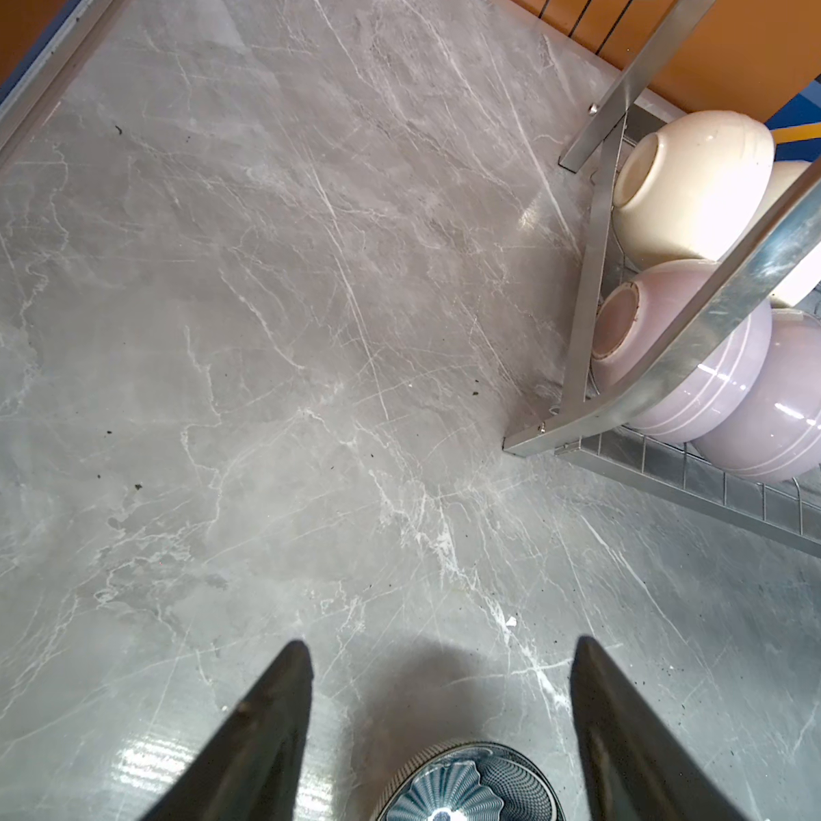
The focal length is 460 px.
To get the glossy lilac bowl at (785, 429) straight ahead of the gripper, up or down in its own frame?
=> down
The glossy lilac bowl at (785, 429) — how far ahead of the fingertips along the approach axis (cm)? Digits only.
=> 17.4
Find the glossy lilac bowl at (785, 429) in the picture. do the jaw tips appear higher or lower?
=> lower
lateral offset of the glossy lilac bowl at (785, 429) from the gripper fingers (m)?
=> 0.201 to the right
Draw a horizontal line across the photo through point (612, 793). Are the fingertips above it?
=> yes
